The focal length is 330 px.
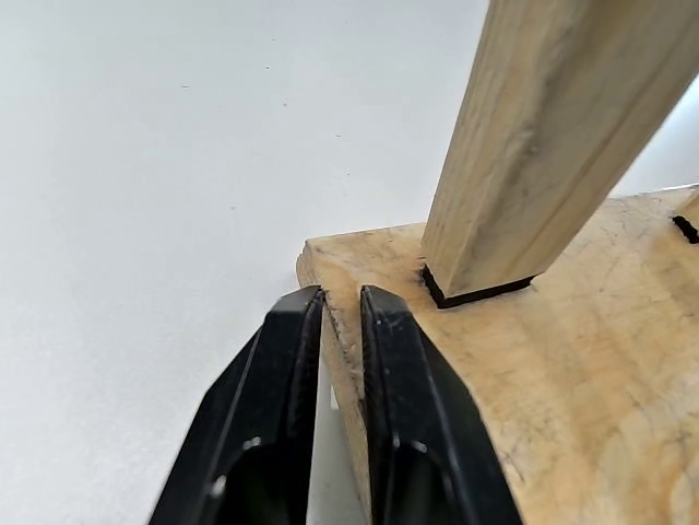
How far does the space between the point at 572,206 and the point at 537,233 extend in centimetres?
1.0

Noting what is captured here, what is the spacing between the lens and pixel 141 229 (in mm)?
133

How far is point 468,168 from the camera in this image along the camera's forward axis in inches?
3.06

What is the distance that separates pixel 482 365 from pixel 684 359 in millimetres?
80

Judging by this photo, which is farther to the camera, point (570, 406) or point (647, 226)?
point (647, 226)

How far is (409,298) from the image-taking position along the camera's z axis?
110mm

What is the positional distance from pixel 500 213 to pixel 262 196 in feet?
0.358

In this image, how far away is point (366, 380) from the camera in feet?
0.256

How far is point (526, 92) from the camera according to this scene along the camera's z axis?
0.061m

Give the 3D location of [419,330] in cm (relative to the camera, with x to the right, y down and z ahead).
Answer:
(1.5, 1.1, 7.1)

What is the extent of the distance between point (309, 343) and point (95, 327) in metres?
0.087

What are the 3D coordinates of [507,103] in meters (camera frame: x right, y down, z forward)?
(0.031, -0.034, 0.064)

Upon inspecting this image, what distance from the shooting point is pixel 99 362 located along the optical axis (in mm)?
107

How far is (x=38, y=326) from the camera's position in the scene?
0.108m

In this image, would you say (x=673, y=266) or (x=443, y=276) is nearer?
(x=443, y=276)

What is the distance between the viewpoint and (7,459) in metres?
0.090

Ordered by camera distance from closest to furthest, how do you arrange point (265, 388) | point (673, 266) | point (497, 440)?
point (265, 388) → point (497, 440) → point (673, 266)

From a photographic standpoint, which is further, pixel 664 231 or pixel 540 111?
pixel 664 231

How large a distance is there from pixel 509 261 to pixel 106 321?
0.134 m

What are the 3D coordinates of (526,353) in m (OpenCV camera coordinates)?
(0.056, 0.024, 0.106)

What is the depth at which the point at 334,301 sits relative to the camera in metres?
0.103

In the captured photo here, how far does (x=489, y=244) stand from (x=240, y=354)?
6.8 cm

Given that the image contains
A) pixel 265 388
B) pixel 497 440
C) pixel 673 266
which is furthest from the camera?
pixel 673 266
